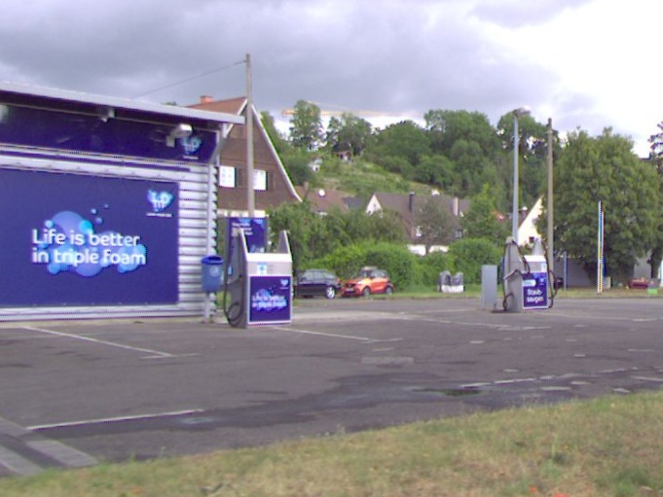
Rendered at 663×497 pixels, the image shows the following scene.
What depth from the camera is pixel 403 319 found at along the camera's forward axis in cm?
2069

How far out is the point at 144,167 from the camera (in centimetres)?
1960

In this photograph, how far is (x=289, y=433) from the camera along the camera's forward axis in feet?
25.0

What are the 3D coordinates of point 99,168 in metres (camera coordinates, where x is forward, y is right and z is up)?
(19.08, -4.24, 1.43)

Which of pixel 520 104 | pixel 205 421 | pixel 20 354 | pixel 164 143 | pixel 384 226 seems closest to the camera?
pixel 205 421

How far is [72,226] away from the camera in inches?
736

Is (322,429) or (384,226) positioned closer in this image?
(322,429)

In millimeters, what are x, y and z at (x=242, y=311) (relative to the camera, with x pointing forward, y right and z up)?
(18403, -1577, -1135)

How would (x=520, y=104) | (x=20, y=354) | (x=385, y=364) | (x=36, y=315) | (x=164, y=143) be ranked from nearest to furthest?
(x=385, y=364), (x=20, y=354), (x=36, y=315), (x=164, y=143), (x=520, y=104)

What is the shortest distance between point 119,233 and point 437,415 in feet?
39.6

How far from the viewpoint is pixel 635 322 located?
19483mm

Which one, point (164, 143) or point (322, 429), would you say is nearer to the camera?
point (322, 429)

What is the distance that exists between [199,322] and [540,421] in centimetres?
1416

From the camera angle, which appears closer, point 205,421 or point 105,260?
point 205,421

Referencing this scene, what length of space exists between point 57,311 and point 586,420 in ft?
44.4

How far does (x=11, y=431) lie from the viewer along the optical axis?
26.4ft

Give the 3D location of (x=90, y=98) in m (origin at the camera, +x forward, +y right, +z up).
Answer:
(18.17, -4.20, 2.56)

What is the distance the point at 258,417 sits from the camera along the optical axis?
840cm

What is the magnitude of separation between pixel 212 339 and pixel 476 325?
5576 millimetres

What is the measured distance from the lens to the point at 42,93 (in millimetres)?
17677

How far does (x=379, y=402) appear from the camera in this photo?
9.08 m

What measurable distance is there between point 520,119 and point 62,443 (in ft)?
62.3

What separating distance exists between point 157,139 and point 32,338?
5383mm
